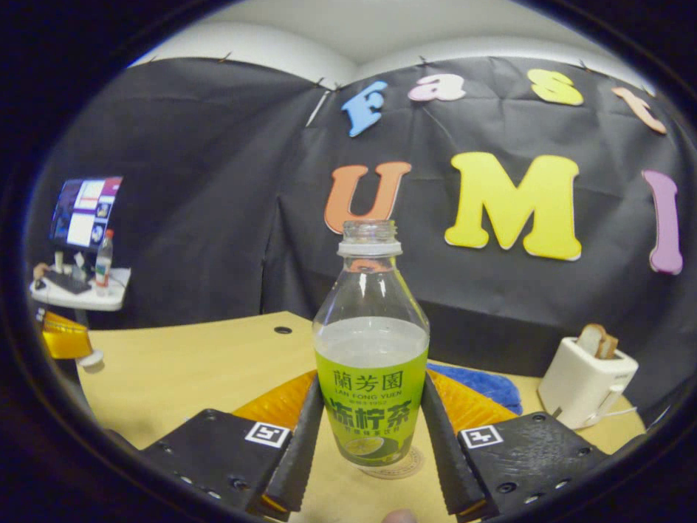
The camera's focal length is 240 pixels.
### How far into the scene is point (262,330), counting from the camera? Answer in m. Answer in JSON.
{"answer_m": 0.69}

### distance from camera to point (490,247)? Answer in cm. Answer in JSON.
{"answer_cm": 49}

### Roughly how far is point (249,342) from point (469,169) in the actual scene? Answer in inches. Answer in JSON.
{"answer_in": 32}

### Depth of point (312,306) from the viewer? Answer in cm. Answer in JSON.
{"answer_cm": 85}

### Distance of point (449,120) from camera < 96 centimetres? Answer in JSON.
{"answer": true}

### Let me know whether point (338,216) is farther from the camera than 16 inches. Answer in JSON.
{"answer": true}

